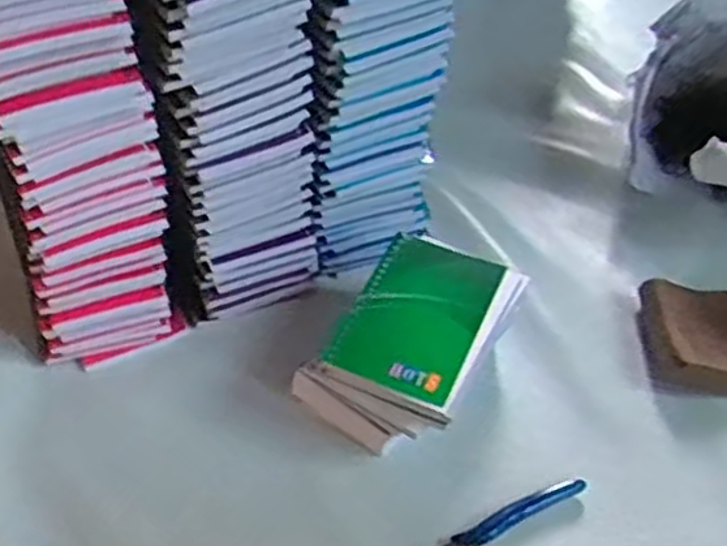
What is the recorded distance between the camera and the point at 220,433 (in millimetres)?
562

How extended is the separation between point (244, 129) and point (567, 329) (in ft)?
0.933

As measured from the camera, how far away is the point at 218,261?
23.75 inches

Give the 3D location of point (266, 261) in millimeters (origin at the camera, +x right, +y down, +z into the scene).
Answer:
(-72, -9, 628)

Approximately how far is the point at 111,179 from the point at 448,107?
0.394m

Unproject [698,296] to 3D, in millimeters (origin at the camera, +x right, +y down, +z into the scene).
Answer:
(236, 18, 642)

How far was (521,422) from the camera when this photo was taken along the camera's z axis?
0.586m

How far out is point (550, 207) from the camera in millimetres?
735

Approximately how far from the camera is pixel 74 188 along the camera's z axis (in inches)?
19.75

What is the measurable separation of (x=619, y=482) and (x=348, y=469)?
17.2 cm

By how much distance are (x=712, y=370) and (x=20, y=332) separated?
19.39 inches

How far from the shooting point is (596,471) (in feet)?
1.856

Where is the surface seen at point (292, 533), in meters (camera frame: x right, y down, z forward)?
(-0.043, 0.159, 0.509)

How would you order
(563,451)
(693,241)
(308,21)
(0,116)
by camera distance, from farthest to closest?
(693,241), (563,451), (308,21), (0,116)

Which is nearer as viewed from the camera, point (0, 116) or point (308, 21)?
point (0, 116)

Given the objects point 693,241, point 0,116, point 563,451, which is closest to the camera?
point 0,116

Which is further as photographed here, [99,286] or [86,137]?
[99,286]

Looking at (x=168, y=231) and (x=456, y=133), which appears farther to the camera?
(x=456, y=133)

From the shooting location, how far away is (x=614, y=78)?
89.2 cm

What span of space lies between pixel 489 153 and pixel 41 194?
43.5 centimetres

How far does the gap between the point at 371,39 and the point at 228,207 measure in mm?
142

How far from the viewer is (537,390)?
23.71 inches

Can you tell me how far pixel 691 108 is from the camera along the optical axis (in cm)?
84.0
